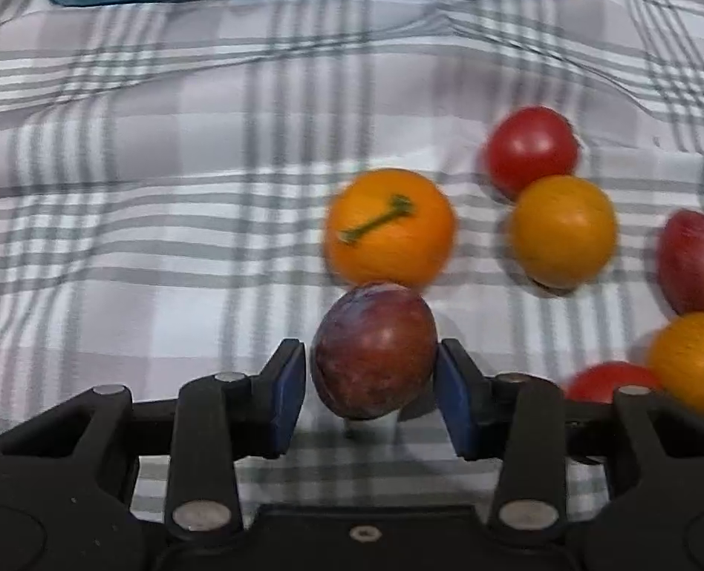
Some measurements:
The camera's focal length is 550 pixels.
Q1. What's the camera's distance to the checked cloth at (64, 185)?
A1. around 20.1 cm

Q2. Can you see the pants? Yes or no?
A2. no

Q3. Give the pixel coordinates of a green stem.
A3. (402, 207)

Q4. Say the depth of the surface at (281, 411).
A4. around 11.2 cm

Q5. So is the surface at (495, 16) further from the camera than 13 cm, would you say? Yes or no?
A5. yes

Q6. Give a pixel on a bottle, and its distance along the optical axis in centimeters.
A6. no bottle in view

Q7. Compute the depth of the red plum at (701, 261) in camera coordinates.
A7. around 17.2 cm

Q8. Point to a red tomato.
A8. (529, 151)

